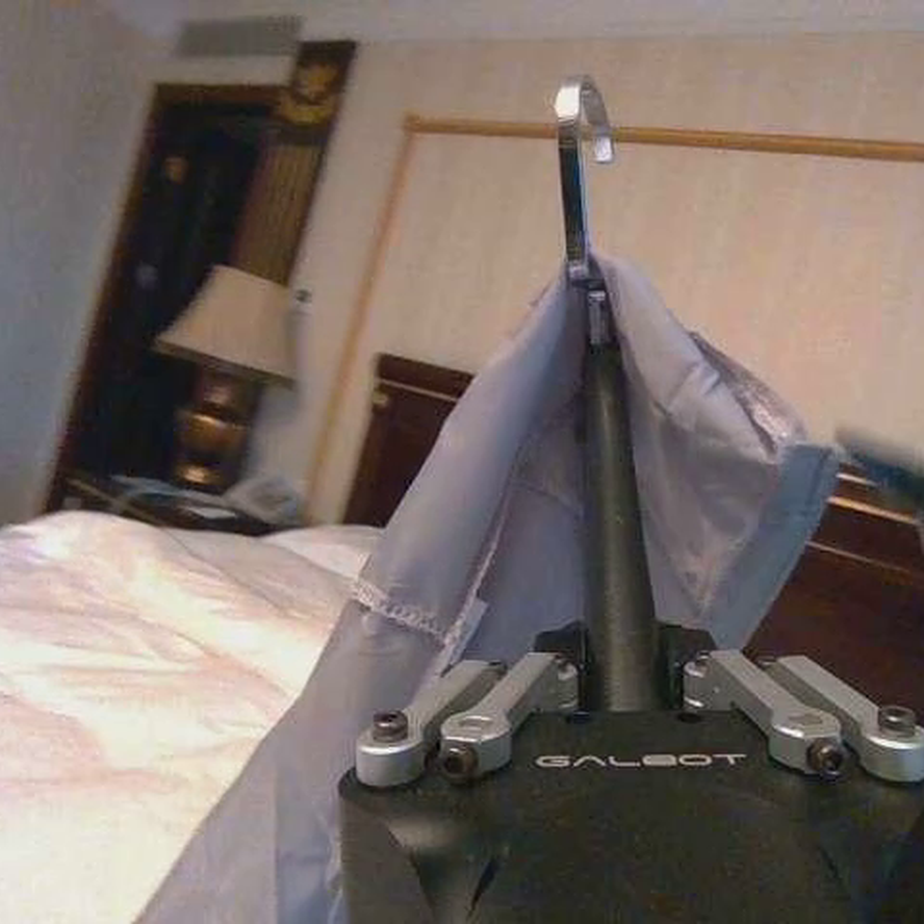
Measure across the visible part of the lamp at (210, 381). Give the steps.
Actual span ≈ 58.6 cm
Opposite edges: (179, 436), (269, 281)
Span in the image = √((269 − 179)² + (436 − 281)²) = 179 px
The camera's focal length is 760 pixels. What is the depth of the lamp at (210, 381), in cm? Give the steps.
Depth = focal length × actual span / span in the image = 760 × 58.6 / 179 = 248.8 cm
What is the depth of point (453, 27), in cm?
254.9
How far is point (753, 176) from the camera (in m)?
2.013
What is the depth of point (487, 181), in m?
2.407
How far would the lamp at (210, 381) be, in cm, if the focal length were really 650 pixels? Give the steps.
Depth = focal length × actual span / span in the image = 650 × 58.6 / 179 = 212.8 cm
